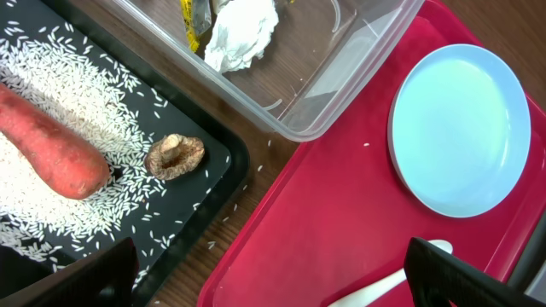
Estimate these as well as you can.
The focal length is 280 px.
The camera sees the spot at (518, 91) at a depth of 31.2 centimeters.
The z-distance from the camera to the spot at (197, 282) is 24.9 centimeters.
The spot at (26, 251) lies at roughly 21.5 centimeters from the camera.
Looking through the camera, the spot at (345, 41) is about 26.2 centimeters away.
Between the spot at (91, 84) and the spot at (447, 170), the one closer to the camera is the spot at (91, 84).
The distance separating the spot at (518, 91) and the spot at (26, 251) is roughly 50.4 centimeters.
The distance between the camera and the spot at (280, 17) comes out to 26.2 centimeters.
